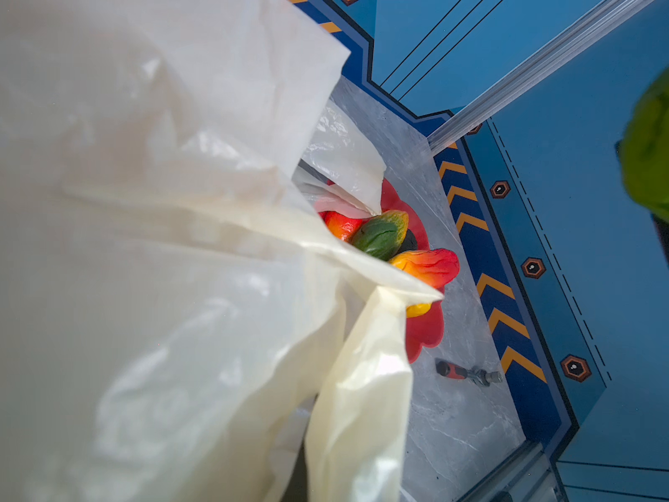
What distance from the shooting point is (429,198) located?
2.185ft

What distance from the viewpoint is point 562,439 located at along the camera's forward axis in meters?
0.567

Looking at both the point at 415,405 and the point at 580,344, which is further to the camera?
the point at 580,344

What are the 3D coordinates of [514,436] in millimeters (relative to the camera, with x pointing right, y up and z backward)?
(335, -321, -532)

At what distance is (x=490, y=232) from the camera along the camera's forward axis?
0.718m

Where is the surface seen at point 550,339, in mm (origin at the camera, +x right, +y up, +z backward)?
(453, -173, -600)

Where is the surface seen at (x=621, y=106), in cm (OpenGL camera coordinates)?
(57.3, 27.1, -56.7)

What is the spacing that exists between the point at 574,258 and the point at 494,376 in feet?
0.978

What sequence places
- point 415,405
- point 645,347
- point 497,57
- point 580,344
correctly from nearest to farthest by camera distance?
point 415,405 → point 645,347 → point 580,344 → point 497,57

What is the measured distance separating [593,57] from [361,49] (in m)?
0.501

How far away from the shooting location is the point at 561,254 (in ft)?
1.989

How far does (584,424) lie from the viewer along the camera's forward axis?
0.546 meters

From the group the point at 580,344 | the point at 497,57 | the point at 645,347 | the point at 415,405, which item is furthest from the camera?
the point at 497,57

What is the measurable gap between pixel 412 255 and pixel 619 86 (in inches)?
24.91

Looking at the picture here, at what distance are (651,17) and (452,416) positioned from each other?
799 mm

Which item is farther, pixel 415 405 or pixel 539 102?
pixel 539 102

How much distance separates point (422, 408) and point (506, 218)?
1.667 ft

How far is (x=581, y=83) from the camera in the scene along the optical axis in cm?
61.6

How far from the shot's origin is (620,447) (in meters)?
0.509

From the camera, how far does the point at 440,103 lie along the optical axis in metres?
0.751

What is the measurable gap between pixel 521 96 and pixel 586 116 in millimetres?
153

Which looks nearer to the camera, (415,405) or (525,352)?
(415,405)

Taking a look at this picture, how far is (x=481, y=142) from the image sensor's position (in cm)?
76.4
